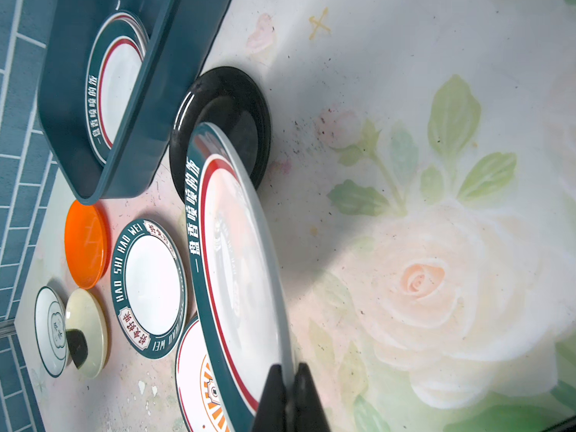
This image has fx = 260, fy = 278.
the spot at x=0, y=97 observed depth (centimetres) = 45
depth of the spot at x=167, y=14 (centimetres) = 25
measured distance the spot at x=362, y=110 to the spot at x=167, y=14 (centimetres) = 20
3D distance between the spot at x=384, y=211 and the spot at x=409, y=44 (centimetres) = 12
Euclidean the spot at x=454, y=419–the spot at x=483, y=18 (centimetres) = 27
camera depth of the spot at x=362, y=110 (centimetres) = 22
the spot at x=384, y=211 range from camera (centimetres) = 21
range to the spot at x=454, y=419 (centimetres) = 18
